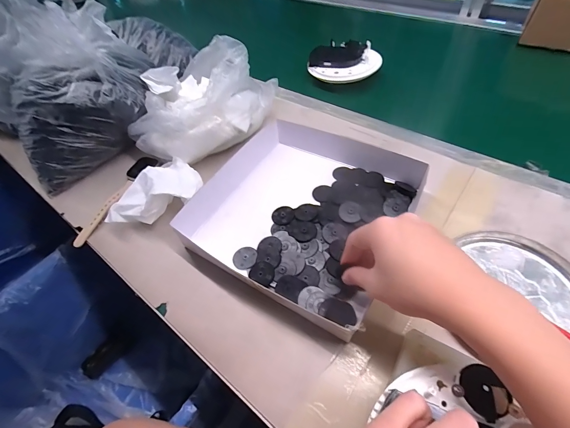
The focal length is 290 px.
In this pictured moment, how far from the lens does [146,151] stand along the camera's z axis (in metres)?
0.38

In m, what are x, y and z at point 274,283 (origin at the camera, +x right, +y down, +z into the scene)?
(-0.010, 0.069, 0.283)

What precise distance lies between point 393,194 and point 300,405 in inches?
9.09

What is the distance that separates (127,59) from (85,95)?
0.09 metres

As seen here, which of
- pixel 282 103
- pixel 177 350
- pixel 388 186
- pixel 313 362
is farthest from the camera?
pixel 177 350

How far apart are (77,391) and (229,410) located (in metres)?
0.53

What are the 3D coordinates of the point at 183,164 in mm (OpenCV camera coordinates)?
(-125, -61, 353)

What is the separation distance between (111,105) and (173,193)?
5.96 inches

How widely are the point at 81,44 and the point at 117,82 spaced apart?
6.0 centimetres

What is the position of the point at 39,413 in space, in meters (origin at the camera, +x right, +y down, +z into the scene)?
(-0.537, 0.435, 0.629)

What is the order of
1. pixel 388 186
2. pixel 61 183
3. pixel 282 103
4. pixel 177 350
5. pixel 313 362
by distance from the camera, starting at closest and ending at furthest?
pixel 313 362 → pixel 388 186 → pixel 61 183 → pixel 282 103 → pixel 177 350

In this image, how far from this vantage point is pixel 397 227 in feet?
0.65

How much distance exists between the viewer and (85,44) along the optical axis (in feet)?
1.23

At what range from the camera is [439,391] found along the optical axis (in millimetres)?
191

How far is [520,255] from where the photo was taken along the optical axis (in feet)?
0.93

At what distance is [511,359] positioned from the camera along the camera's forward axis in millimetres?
145

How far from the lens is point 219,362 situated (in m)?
0.25

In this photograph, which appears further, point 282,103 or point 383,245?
point 282,103

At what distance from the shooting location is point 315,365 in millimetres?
244

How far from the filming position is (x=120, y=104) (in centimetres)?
36.8

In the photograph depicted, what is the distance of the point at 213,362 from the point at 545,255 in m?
0.33

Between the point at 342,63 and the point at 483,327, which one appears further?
the point at 342,63

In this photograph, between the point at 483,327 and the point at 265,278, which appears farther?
the point at 265,278
